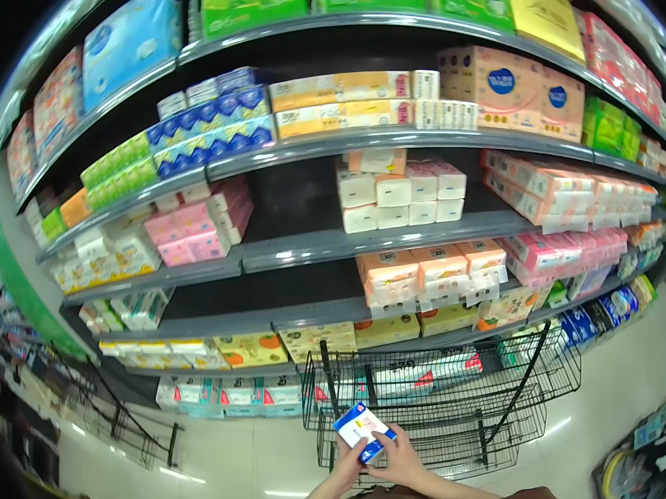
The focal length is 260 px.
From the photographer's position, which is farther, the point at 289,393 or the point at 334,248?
the point at 289,393

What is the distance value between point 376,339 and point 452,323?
1.252 feet

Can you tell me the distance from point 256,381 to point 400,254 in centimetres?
128.3

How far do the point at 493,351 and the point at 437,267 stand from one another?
1.296 m

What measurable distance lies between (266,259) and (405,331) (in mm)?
726

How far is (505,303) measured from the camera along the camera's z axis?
40.06 inches

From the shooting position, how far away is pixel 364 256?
2.707ft

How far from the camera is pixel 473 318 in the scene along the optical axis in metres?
1.073

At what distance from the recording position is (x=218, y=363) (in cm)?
106.4

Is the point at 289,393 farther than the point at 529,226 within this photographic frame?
Yes

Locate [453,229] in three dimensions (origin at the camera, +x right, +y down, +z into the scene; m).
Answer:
(0.386, -0.069, 0.763)

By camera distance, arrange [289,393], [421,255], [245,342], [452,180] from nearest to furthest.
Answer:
1. [452,180]
2. [421,255]
3. [245,342]
4. [289,393]

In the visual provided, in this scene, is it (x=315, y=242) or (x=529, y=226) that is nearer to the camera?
(x=315, y=242)

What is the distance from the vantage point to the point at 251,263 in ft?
2.284

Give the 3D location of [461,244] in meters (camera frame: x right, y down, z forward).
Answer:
(0.443, -0.022, 0.808)

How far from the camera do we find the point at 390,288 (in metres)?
0.771

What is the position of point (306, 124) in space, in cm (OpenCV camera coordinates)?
(-6.6, -29.2, 54.2)

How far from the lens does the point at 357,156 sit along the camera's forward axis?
631mm

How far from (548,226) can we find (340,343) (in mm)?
911

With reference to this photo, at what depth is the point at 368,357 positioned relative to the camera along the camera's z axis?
4.703 feet

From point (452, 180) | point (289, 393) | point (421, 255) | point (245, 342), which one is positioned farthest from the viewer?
point (289, 393)

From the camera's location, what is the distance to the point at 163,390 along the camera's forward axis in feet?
4.496

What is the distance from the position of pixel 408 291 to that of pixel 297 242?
1.282ft
